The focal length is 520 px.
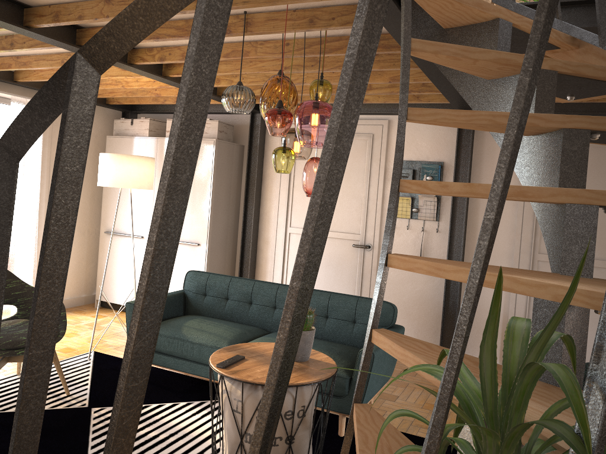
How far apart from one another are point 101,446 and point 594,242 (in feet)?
9.09

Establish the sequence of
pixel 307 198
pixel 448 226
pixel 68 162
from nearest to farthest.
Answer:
1. pixel 68 162
2. pixel 448 226
3. pixel 307 198

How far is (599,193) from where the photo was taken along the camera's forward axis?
4.40ft

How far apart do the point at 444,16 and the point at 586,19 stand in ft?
3.07

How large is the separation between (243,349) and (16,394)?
178cm

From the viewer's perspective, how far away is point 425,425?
3.54 m

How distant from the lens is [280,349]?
0.62 metres

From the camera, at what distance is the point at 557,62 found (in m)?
1.78

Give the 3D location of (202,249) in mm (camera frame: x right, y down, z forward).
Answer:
(-1050, 469, 5458)

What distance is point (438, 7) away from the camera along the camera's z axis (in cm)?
190

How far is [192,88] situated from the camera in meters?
0.66

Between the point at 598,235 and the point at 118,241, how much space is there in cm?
483

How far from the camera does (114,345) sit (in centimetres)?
476

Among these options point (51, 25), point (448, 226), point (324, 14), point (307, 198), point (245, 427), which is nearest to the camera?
point (245, 427)

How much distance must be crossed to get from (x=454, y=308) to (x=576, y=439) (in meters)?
4.40

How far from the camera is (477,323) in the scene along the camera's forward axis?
4.85 metres

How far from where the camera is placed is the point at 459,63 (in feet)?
5.86

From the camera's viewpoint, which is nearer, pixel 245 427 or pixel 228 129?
pixel 245 427

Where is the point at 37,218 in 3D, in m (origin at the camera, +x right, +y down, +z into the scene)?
(-2.77, 0.14, 5.47)

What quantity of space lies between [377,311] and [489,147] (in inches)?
145

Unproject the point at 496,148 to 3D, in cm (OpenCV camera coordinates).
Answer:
(178, -52, 480)

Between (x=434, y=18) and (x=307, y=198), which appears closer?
(x=434, y=18)

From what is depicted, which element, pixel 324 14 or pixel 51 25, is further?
pixel 51 25
